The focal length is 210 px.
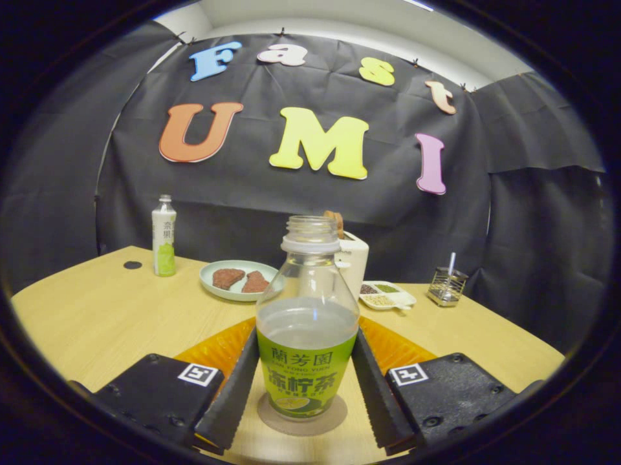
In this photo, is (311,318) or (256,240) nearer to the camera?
(311,318)

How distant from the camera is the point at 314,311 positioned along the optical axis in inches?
4.03

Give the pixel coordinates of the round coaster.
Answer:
[304, 426]

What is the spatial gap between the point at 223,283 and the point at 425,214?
741mm

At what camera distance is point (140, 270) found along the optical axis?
39.8 cm

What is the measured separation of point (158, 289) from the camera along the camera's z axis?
13.24 inches

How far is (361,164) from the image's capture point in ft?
2.253

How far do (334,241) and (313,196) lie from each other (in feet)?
1.865

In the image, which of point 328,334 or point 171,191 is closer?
point 328,334

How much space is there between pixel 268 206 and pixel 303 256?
55.9 centimetres

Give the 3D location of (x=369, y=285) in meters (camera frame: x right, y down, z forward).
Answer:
(0.160, 0.164, 0.536)

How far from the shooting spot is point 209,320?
283 millimetres

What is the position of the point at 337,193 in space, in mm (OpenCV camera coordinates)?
(89, -149, 678)

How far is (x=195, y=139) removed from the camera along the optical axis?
0.587m

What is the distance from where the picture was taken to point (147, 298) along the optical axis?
11.30 inches

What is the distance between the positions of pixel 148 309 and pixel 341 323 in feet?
1.124

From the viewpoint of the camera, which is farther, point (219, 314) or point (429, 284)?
point (429, 284)

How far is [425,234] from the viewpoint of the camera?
2.405ft
